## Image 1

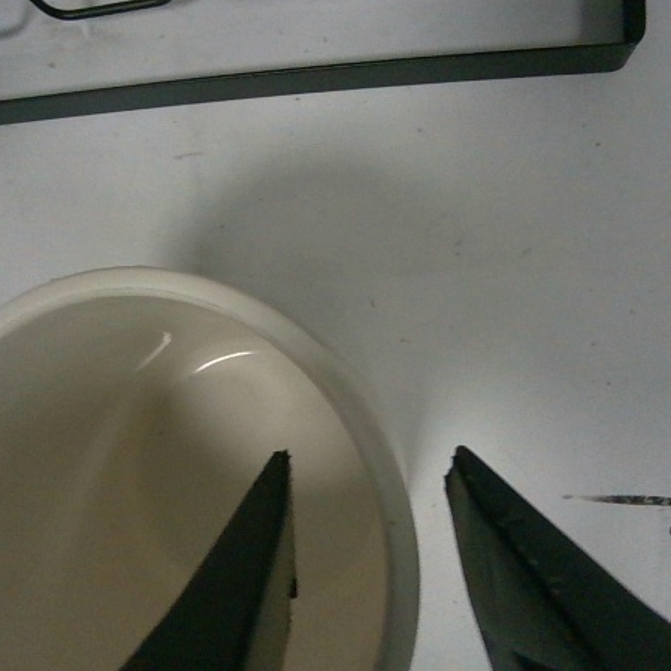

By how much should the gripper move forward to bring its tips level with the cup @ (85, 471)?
39 mm
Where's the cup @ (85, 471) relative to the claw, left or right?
Left
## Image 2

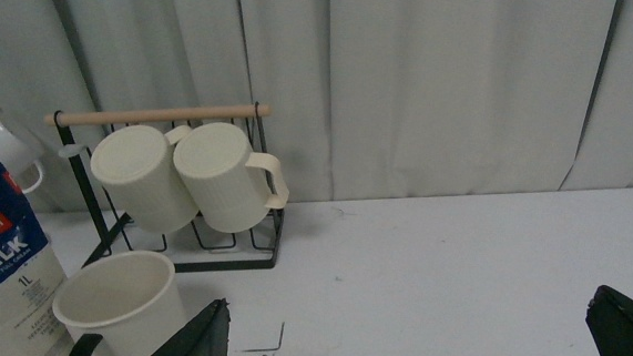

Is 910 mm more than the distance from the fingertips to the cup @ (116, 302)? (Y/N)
Y
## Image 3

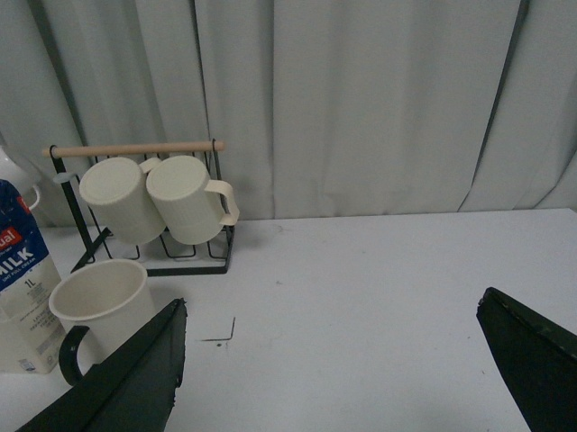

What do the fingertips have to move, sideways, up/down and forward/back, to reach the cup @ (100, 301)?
Left: 229 mm, down: 221 mm, forward: 236 mm
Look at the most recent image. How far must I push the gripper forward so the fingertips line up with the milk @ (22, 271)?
195 mm
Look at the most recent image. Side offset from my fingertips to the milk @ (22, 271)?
Left: 265 mm
